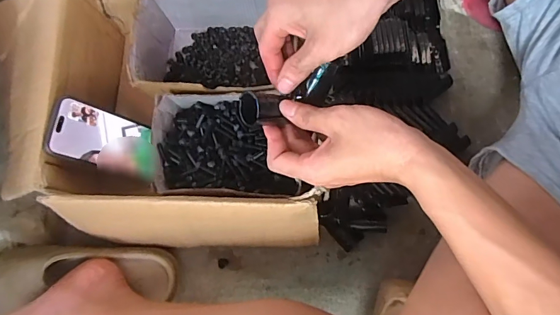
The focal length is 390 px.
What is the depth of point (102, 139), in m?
0.484
